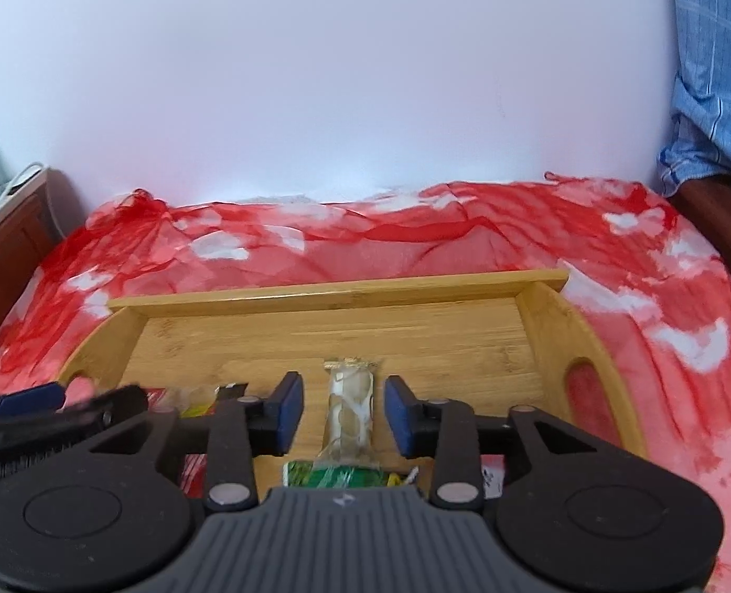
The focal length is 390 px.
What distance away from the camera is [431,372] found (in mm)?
237

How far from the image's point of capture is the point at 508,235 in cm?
34.8

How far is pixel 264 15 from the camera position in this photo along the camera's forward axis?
362mm

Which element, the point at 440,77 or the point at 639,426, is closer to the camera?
the point at 639,426

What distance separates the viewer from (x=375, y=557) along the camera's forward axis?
4.4 centimetres

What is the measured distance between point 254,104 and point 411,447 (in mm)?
471

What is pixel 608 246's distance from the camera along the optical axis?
33.7cm

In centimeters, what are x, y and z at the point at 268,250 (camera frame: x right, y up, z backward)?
(-9.1, 4.3, -35.8)

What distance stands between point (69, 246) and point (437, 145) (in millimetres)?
554

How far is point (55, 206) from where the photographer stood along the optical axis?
527 millimetres

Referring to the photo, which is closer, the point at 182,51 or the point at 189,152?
the point at 182,51

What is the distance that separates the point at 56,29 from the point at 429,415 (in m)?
0.66

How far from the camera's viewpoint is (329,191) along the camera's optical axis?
0.52 metres

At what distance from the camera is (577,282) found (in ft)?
0.91

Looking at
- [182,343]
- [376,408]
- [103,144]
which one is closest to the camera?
[376,408]

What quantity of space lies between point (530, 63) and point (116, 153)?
0.59m

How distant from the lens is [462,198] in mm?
425

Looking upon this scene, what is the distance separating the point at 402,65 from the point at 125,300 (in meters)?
0.40

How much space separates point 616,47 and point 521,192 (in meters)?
0.25

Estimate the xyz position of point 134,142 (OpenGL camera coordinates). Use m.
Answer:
(-0.335, 0.225, -0.466)

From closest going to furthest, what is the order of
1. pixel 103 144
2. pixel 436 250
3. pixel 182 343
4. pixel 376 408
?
pixel 376 408
pixel 182 343
pixel 436 250
pixel 103 144

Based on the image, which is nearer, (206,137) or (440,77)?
(440,77)

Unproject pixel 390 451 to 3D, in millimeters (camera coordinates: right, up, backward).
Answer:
(14, -84, -199)
